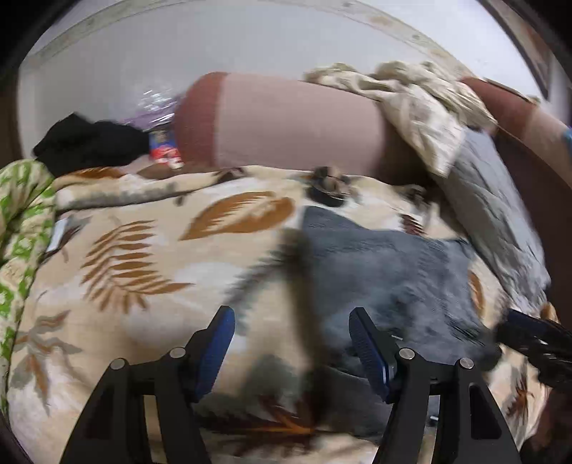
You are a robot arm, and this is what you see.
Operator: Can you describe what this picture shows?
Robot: A dark gripper is held over a couch or bed with a leaf-patterned cover, where a piece of dark grey fabric lies crumpled and other cloths are draped around the edges.
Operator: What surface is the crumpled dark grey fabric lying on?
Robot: It is lying on a cream cover with a brown and grey leaf pattern.
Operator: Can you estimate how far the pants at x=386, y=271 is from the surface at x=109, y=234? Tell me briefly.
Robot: Just about 0.336 meters.
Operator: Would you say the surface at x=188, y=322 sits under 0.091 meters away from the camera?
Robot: No
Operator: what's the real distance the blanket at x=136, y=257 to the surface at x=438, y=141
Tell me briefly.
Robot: Estimated: 0.572 meters.
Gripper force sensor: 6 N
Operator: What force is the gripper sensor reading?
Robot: 6 N
